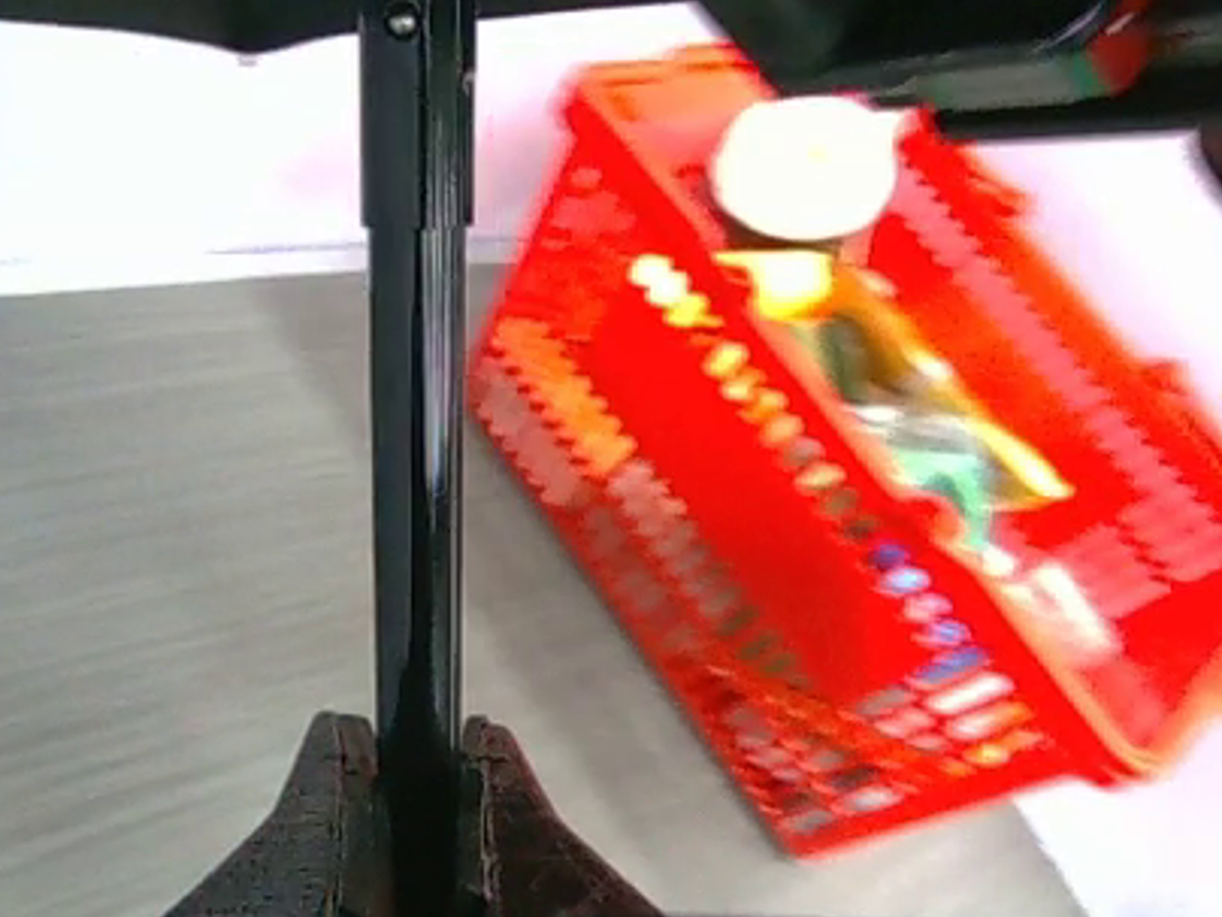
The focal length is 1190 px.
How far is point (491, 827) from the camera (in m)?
0.104
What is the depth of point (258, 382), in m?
0.738
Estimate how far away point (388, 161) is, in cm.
10.5
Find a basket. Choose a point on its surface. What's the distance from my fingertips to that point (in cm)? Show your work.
Where the fingertips would meet: at (420, 745), depth ≈ 14.9 cm
Basket: at (878, 676), depth ≈ 60.9 cm
Ahead = object depth − fingertip depth = 60.9 − 14.9 = 46.0 cm
Right of the fingertips ≈ 22.5 cm
Down from the fingertips ≈ 2.1 cm
Straight-line distance = √(ahead² + right² + down²) = √(46.0² + 22.5² + 2.1²) = 51.3 cm
